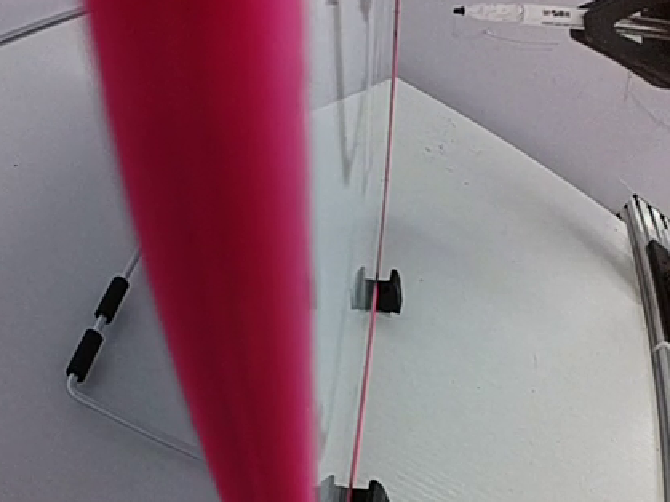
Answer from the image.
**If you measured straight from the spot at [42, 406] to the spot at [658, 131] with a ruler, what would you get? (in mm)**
approximately 766 mm

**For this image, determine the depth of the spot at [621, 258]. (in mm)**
approximately 598 mm

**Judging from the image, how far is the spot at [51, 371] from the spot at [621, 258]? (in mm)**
approximately 606 mm

